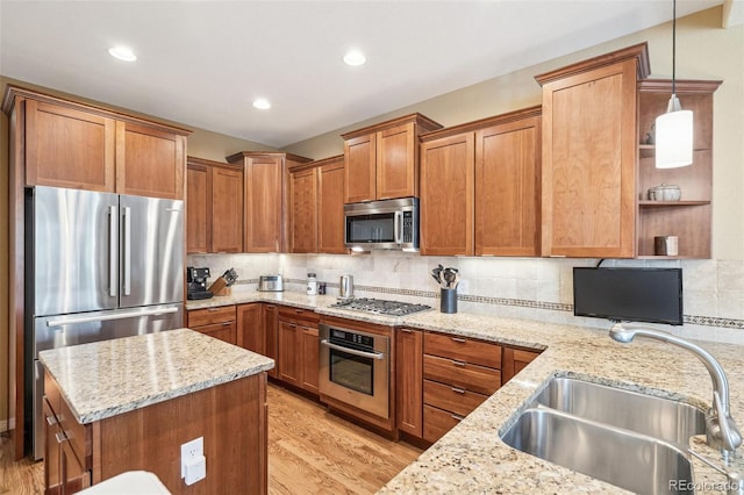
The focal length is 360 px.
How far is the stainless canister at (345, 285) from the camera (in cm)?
385.4
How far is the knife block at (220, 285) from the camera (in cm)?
398.6
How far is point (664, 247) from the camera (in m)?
2.088
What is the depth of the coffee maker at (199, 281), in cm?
379.1
